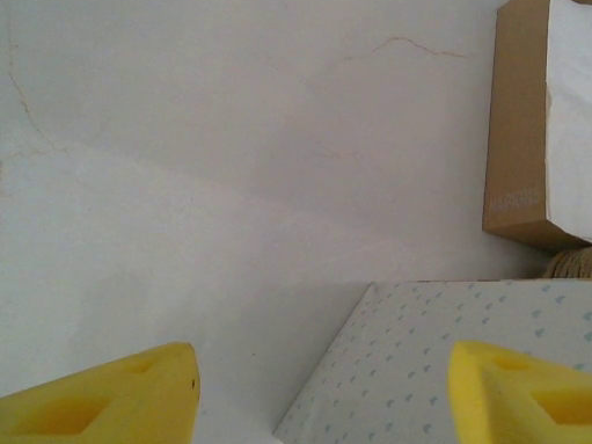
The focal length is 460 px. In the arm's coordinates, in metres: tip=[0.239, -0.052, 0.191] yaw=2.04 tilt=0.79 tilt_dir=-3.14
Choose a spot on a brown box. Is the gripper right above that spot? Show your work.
Brown box: at (514, 213)
Going straight down, the gripper lands at: (190, 330)
Offset right in the image ≈ 0.212 m
Offset up in the image ≈ 0.073 m
Image right, in the arm's axes = (cos(yaw), sin(yaw)) = (cos(2.04), sin(2.04)) = (-0.452, 0.892)
Image up, in the arm's axes = (-sin(yaw), cos(yaw)) = (-0.892, -0.452)
Move = offset right * image right + offset up * image up = 0.212 * (-0.452, 0.892) + 0.073 * (-0.892, -0.452) = (-0.161, 0.156) m
Goal = tip + move = (0.239, -0.052) + (-0.161, 0.156) = (0.078, 0.104) m
Length of the move = sqrt((-0.161)^2 + 0.156^2) = 0.224 m
Lined up (within 0.02 m)? 0.224 >= 0.02, so no
